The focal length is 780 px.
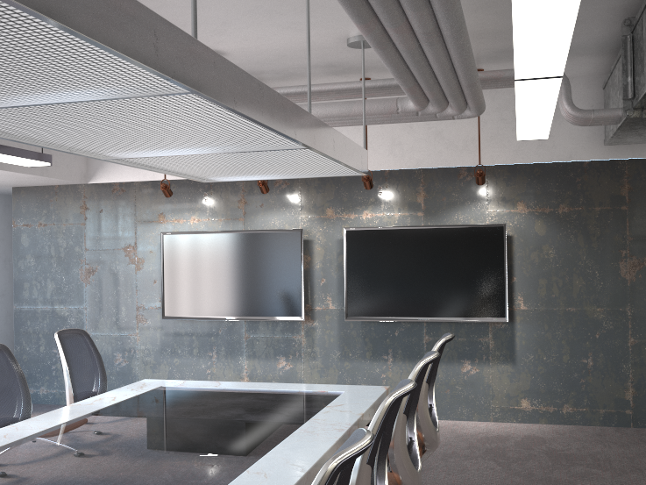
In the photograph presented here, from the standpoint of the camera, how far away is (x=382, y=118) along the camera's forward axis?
652 cm

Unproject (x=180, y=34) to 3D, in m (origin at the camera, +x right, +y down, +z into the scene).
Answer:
(-0.50, -0.73, 2.72)

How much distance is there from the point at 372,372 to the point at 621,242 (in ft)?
8.95

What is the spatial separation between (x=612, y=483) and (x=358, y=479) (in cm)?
343

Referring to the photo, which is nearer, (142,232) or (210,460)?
(210,460)

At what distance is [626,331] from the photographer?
24.3ft

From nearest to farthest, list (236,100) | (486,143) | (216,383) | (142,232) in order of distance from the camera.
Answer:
1. (236,100)
2. (216,383)
3. (486,143)
4. (142,232)

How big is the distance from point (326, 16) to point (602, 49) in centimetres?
255

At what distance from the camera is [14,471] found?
342 cm

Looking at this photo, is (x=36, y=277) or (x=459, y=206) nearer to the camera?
(x=459, y=206)

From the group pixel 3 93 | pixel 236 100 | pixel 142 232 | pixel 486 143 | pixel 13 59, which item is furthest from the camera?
pixel 142 232

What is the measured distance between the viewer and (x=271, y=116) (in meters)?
3.71

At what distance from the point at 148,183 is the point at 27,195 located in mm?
1561

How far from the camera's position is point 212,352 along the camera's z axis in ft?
27.7

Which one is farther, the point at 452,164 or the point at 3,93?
the point at 452,164

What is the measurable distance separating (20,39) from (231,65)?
1.13 meters

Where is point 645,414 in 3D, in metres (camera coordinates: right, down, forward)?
(3.03, 1.61, 7.36)

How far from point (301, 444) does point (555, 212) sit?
15.1 feet

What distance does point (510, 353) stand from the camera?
25.2 ft

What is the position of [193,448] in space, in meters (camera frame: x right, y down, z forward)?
(-0.64, 1.01, 3.79)

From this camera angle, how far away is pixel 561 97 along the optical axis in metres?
6.35

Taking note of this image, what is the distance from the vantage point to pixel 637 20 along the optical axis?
525 cm

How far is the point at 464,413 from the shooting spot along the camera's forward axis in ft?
25.5
